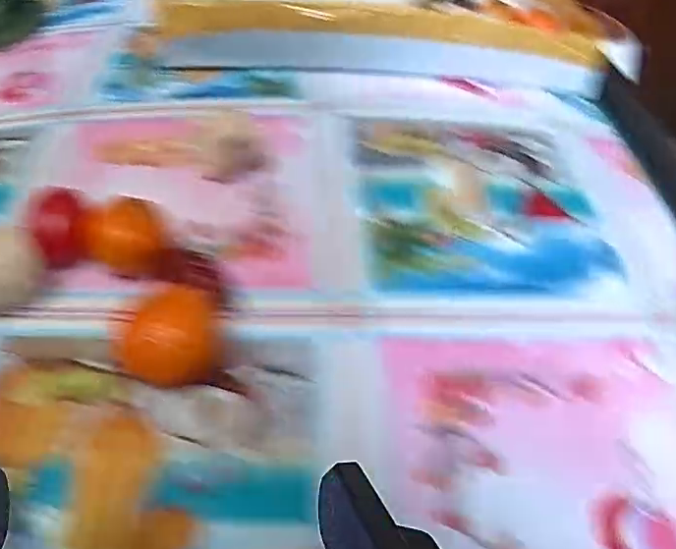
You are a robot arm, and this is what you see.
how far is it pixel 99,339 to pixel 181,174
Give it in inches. 4.1
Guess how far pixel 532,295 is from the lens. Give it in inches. 9.7
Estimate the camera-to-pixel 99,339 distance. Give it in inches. 8.3
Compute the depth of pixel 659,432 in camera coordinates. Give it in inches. 8.0
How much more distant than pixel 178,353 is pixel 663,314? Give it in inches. 2.4
